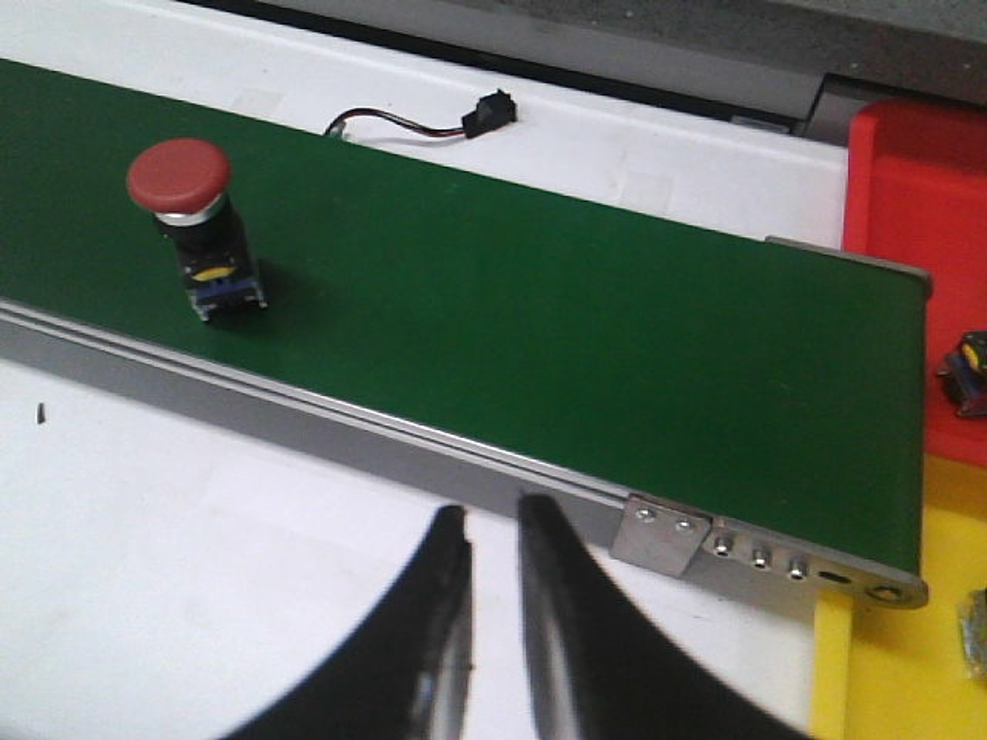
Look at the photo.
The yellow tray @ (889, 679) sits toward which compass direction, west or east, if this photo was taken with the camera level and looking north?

east

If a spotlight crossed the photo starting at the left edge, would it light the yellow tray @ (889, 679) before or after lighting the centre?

after

